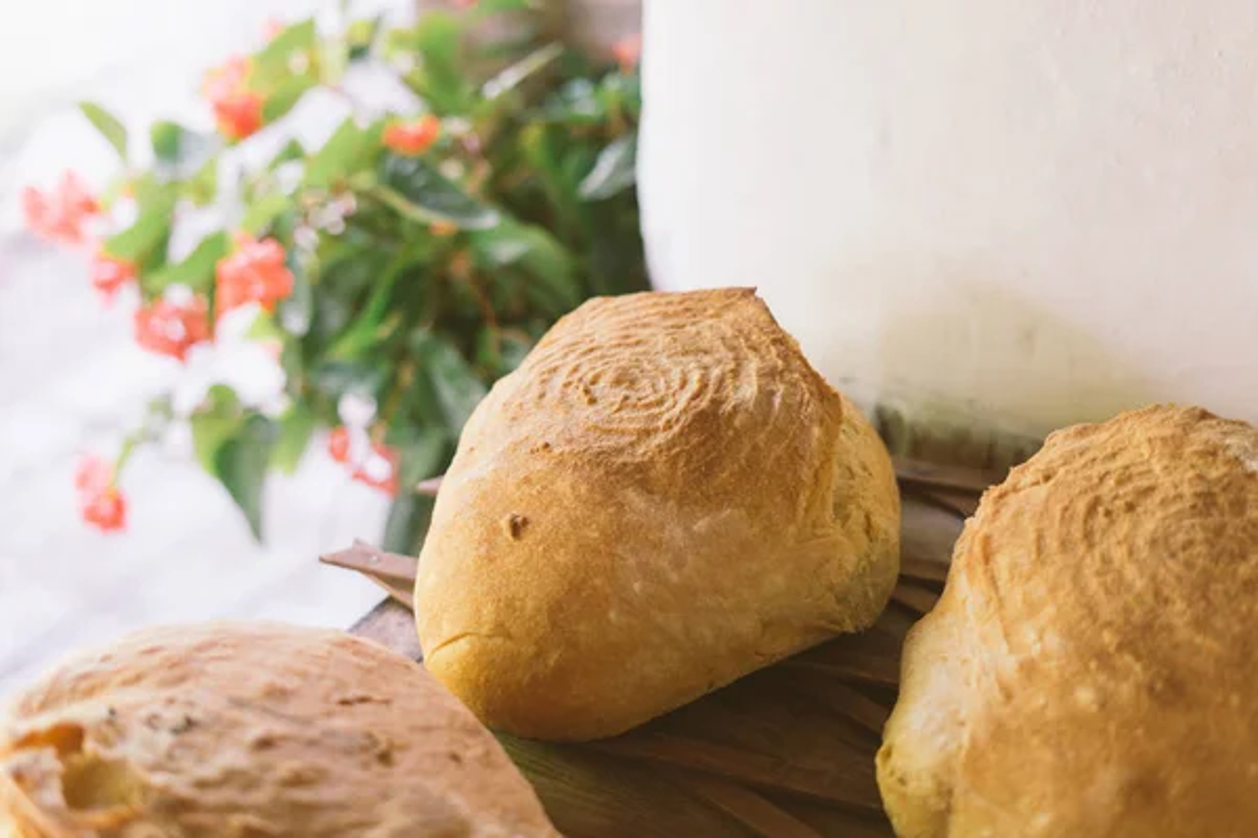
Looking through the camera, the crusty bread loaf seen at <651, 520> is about 77.2 centimetres away.
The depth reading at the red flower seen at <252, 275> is 109.7 centimetres.
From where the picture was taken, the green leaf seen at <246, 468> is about 117.9 centimetres away.
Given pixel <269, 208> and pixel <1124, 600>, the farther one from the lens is pixel <269, 208>.
